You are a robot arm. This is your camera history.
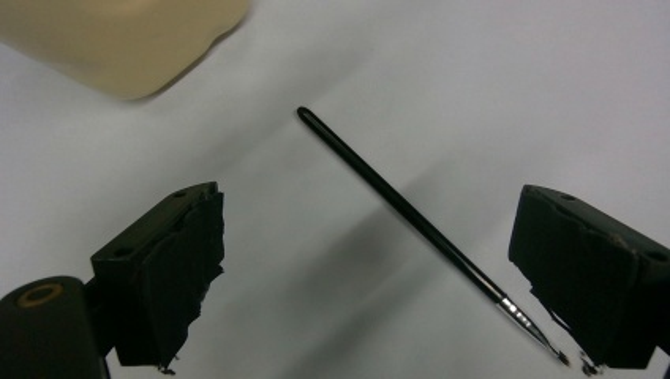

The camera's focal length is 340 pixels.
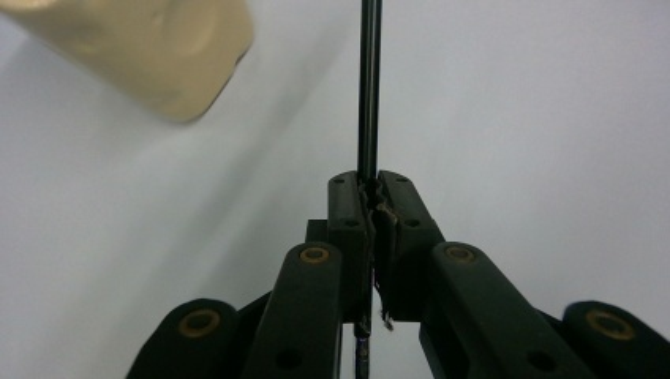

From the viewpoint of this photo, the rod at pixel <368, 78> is 9.8 centimetres away.
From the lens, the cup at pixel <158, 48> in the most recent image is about 14.1 centimetres away.
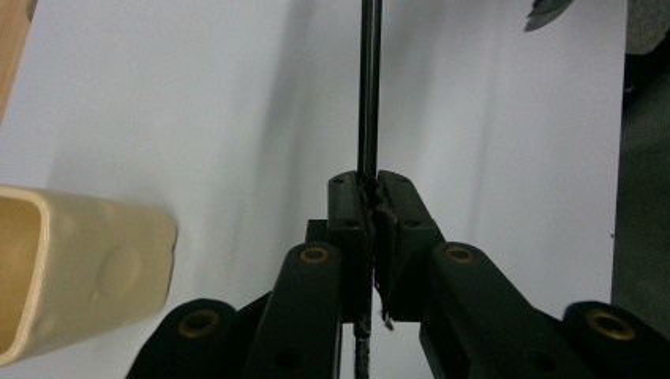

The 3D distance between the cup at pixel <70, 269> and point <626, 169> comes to 39.1 centimetres.
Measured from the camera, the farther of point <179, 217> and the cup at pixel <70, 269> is point <179, 217>.
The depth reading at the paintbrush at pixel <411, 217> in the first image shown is 14.1 centimetres.
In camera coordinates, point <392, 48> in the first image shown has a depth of 15.1 centimetres.
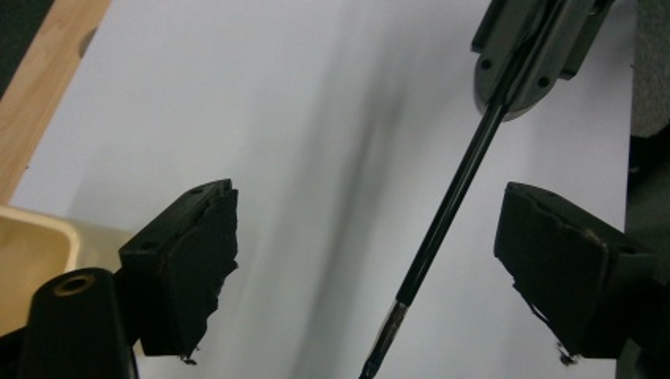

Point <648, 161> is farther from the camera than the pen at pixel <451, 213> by 25.6 centimetres.
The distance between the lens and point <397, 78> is 29.6 centimetres.
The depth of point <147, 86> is 32.3 centimetres.
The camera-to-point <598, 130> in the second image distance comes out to 20.0 centimetres.
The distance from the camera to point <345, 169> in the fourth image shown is 27.8 centimetres.
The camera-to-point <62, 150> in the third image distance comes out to 28.9 centimetres.
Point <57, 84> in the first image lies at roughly 15.6 centimetres from the camera.
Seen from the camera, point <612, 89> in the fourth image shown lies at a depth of 27.4 centimetres.
